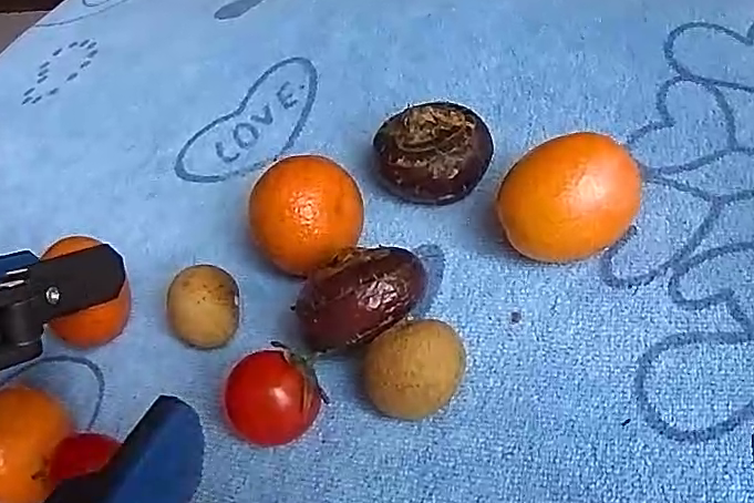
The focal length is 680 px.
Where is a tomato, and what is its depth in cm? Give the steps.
Pixel: (271, 396)
Edge pixels: (248, 353), (292, 441)
Span in the image = √((292 − 248)² + (441 − 353)²) = 98 px
True span ≈ 2.7 cm
Distance = focal length × true span ÷ span in the image = 680 × 2.7 ÷ 98 = 18.7 cm
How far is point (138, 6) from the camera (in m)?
0.420
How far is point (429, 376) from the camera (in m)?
0.169
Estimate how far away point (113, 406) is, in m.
0.199
